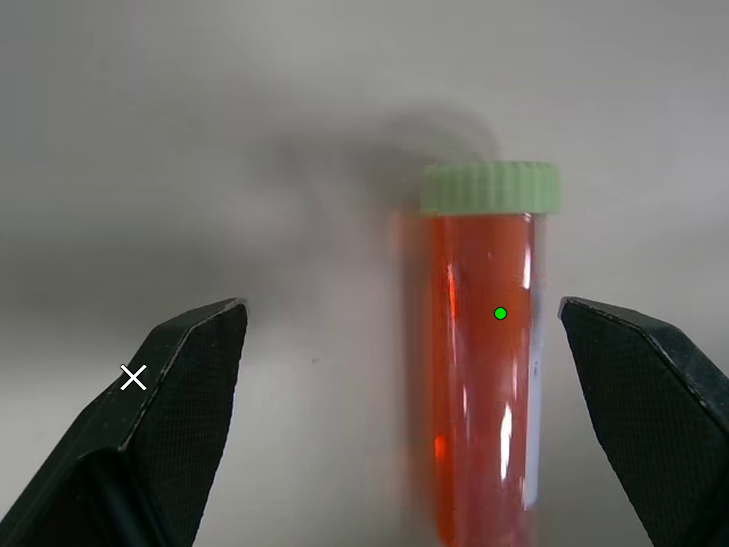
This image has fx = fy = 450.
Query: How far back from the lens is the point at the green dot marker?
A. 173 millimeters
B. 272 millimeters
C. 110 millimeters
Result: C. 110 millimeters
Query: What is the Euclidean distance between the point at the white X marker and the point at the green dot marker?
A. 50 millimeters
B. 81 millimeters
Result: B. 81 millimeters
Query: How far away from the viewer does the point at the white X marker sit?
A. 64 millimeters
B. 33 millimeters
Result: A. 64 millimeters
